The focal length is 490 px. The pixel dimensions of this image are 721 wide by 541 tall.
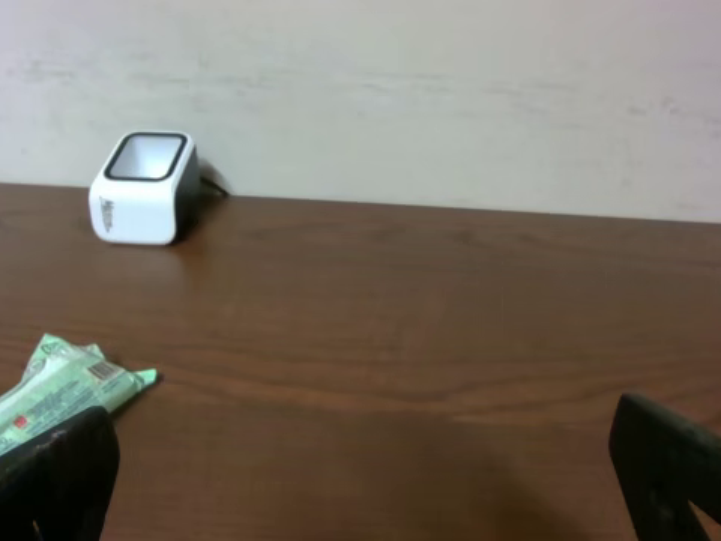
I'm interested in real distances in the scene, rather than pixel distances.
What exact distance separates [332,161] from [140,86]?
0.24 metres

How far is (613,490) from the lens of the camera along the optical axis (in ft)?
0.89

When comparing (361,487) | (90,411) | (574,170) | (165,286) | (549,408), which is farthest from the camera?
(574,170)

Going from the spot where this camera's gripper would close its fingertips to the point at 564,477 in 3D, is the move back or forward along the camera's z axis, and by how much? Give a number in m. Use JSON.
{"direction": "forward", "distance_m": 0.183}

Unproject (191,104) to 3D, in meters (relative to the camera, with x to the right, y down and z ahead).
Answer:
(-0.196, -0.193, 0.560)

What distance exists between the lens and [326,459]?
0.931 feet

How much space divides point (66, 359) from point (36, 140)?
42.9 centimetres

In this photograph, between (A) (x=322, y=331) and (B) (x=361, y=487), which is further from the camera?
(A) (x=322, y=331)

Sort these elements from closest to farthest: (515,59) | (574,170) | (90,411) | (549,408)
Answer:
1. (90,411)
2. (549,408)
3. (515,59)
4. (574,170)

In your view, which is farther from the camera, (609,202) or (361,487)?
(609,202)

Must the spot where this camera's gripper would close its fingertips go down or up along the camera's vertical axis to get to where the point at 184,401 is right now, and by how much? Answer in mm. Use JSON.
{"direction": "down", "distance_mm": 52}

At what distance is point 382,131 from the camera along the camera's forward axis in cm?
56.0

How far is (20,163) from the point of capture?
0.61 m

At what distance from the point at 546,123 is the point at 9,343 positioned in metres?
0.55

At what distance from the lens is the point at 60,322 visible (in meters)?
0.38

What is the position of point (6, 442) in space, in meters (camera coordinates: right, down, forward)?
(-0.188, 0.091, 0.254)

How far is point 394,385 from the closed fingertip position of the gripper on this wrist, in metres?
0.25

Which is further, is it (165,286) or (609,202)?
(609,202)

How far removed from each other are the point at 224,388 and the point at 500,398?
18.7 cm

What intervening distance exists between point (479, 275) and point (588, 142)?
0.738ft

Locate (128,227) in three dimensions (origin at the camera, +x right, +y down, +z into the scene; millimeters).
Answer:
(-233, -43, 484)

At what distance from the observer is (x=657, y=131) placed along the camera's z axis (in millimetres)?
539

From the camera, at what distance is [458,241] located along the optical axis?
52.5 cm

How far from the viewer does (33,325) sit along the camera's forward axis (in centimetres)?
38.1

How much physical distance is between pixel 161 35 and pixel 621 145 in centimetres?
52.4

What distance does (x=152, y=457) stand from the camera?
28.0 centimetres

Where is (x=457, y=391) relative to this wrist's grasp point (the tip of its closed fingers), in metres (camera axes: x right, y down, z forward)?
(0.068, 0.048, 0.239)
